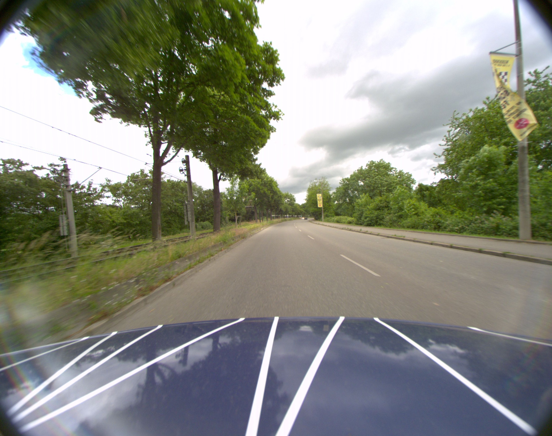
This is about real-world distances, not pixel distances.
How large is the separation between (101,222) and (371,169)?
160ft

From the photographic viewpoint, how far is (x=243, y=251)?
10048 mm

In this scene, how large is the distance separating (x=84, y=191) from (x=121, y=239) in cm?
649

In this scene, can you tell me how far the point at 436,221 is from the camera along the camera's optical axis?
1455 centimetres

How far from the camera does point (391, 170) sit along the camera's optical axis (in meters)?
44.9

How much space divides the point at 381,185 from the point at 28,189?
168 feet

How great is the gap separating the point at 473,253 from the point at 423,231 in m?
7.35

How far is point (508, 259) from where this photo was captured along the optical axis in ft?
20.5

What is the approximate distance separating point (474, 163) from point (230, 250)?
16.5m

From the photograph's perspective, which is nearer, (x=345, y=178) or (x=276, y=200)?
(x=276, y=200)

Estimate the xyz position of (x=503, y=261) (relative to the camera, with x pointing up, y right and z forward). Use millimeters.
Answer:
(-1362, 7472, 6391)

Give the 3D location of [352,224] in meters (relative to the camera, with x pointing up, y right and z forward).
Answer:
(-0.69, 10.84, 27.88)

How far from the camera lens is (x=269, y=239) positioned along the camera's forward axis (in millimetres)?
15706

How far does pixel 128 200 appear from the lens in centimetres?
2543

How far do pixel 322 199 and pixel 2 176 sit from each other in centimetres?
5092

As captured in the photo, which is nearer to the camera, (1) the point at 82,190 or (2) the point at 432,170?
(1) the point at 82,190

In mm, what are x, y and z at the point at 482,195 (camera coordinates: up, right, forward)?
(1443, 12035, 11386)

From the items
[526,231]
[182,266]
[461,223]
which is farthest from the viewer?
[461,223]

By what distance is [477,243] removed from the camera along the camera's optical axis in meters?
8.94

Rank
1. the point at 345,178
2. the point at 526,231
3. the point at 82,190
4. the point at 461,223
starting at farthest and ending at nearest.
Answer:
the point at 345,178 > the point at 82,190 > the point at 461,223 > the point at 526,231

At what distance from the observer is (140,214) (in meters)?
25.1

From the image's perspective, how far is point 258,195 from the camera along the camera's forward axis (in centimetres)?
4510

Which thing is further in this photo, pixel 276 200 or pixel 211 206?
pixel 211 206
